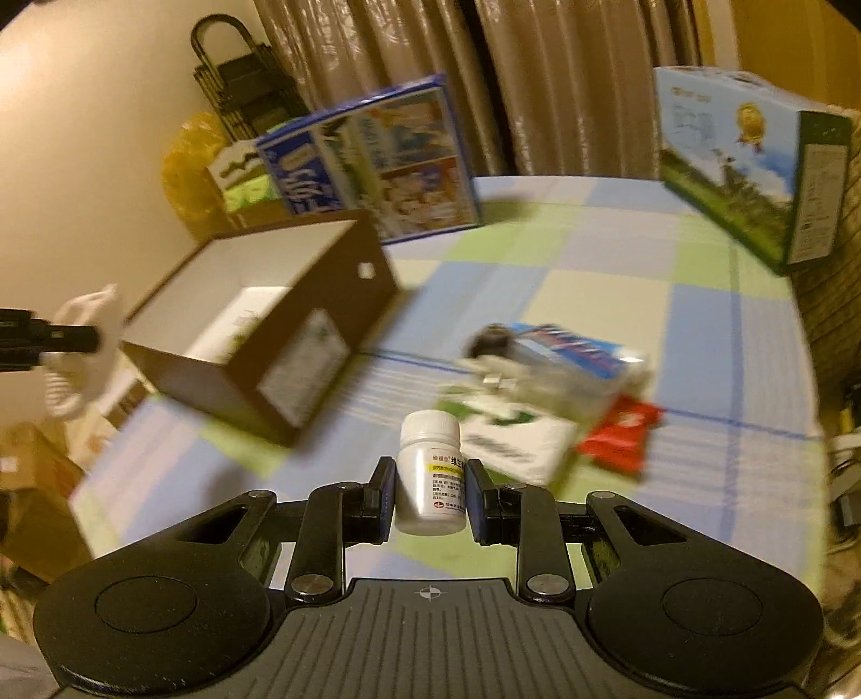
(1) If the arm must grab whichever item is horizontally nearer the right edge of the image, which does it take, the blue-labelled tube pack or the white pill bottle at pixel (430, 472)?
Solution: the blue-labelled tube pack
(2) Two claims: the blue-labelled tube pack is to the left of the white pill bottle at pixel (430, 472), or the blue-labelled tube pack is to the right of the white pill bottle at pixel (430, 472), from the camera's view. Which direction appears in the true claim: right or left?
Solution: right
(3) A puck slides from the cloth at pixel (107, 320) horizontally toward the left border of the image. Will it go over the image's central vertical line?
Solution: no
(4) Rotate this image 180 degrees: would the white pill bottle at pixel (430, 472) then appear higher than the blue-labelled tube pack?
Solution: yes
